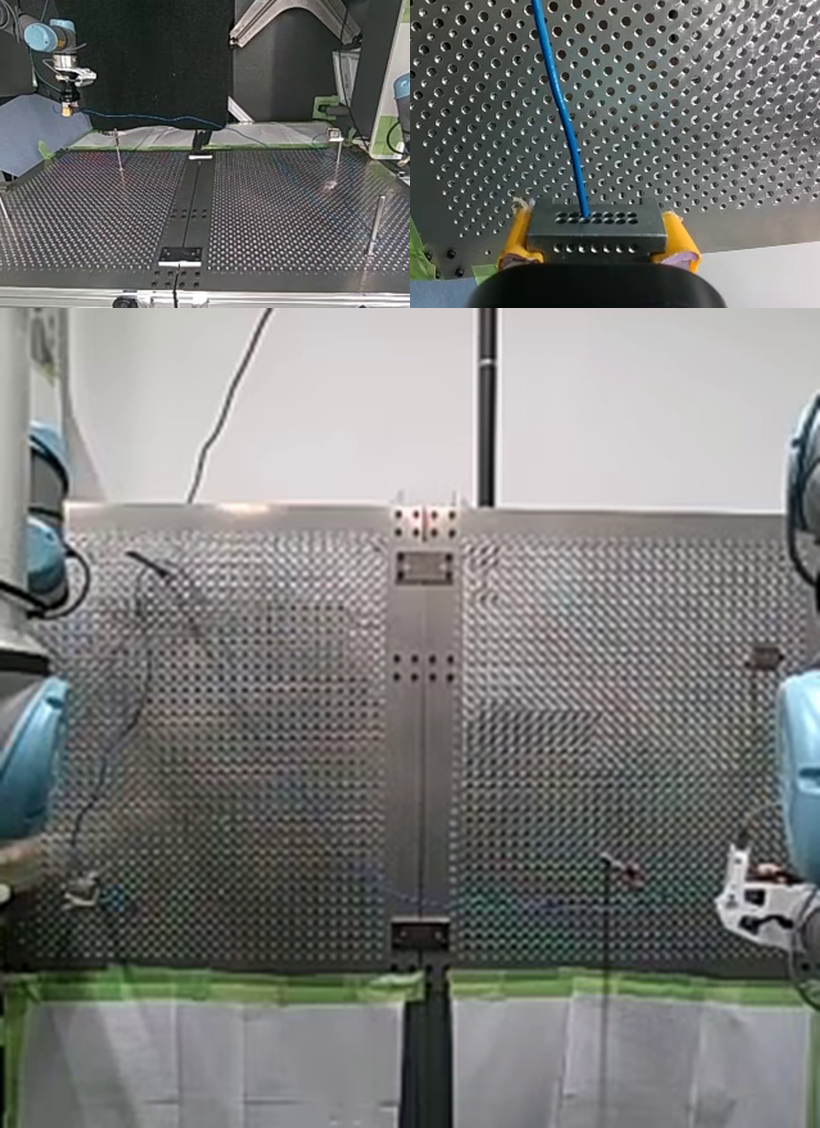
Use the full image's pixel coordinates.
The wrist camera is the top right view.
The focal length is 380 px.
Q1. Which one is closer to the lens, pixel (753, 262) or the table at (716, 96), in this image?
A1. table at (716, 96)

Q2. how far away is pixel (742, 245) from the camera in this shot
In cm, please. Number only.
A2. 46.9

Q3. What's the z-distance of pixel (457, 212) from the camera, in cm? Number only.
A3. 42.3

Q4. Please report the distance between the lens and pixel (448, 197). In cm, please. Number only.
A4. 41.3

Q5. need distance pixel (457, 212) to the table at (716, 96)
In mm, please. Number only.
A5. 302

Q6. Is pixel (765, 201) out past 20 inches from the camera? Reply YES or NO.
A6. NO

